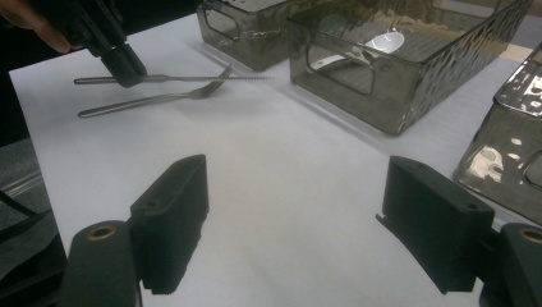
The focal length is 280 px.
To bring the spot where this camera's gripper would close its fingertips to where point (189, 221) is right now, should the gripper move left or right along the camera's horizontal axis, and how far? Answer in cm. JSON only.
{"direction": "left", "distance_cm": 3.2}

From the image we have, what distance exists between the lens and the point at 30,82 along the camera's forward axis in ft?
1.28

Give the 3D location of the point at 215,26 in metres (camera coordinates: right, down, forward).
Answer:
(-0.078, -0.179, 0.389)

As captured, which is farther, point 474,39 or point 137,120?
point 137,120

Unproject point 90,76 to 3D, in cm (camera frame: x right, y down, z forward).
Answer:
(-25.7, -11.0, 39.3)

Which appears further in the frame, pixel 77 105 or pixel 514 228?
pixel 77 105

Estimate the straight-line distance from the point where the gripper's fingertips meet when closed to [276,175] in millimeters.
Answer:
131

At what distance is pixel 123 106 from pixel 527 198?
388mm

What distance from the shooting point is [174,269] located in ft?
0.23

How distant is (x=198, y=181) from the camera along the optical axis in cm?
8.8

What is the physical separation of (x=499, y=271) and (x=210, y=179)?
211 millimetres

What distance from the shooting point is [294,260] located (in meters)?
0.19

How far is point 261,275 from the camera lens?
0.602 feet

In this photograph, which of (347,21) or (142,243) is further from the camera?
(347,21)

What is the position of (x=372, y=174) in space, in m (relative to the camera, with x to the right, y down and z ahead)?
(0.087, 0.018, 0.236)

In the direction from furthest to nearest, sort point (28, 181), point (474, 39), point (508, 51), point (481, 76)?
1. point (28, 181)
2. point (508, 51)
3. point (481, 76)
4. point (474, 39)

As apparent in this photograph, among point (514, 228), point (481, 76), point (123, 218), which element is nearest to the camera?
point (514, 228)

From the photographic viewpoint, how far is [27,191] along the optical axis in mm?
1073

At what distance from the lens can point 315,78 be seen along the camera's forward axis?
30.4 cm

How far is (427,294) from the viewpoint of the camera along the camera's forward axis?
0.550 ft

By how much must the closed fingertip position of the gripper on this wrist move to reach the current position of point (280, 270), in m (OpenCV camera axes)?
(-0.002, 0.071, 0.072)

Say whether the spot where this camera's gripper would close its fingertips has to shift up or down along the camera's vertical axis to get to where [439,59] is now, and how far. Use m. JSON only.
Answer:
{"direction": "up", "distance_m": 0.083}

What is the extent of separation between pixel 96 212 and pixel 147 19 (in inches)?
32.27

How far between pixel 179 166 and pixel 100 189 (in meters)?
0.20

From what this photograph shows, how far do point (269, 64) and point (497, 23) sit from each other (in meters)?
0.25

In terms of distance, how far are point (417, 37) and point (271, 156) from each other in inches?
12.20

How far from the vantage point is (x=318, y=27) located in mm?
330
